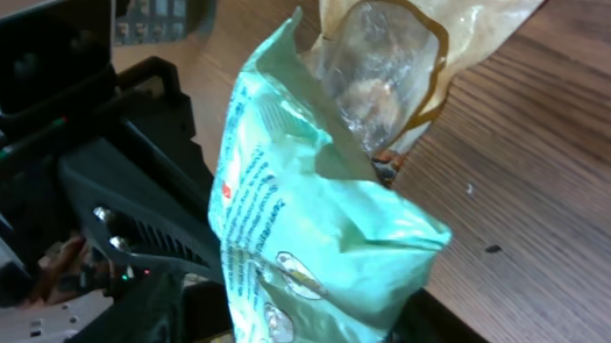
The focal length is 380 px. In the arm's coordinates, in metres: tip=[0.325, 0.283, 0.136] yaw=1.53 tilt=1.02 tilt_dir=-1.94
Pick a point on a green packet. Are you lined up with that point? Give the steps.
Green packet: at (350, 266)
Where the gripper would land if lowered vertically: (555, 197)
Offset right in the image ≈ 0.021 m, after correcting for the viewing angle (in raw pixels, the point is left of the landing spot)
Offset up in the image ≈ 0.013 m, after correcting for the viewing angle (in raw pixels, the point is below the landing spot)
Image right, in the arm's axes = (cos(yaw), sin(yaw)) = (cos(1.53), sin(1.53)) = (0.041, 0.999)
Image up, in the arm's axes = (-sin(yaw), cos(yaw)) = (-0.999, 0.041)
Move = offset right · image right + offset up · image up = 0.021 · (0.041, 0.999) + 0.013 · (-0.999, 0.041) = (-0.012, 0.022) m
Goal = tip + move = (0.325, 0.283) + (-0.012, 0.022) = (0.313, 0.305) m
Distance to move = √((-0.012)² + 0.022²) = 0.025 m
Lined up (within 0.02 m)? 0.025 ≥ 0.02, so no
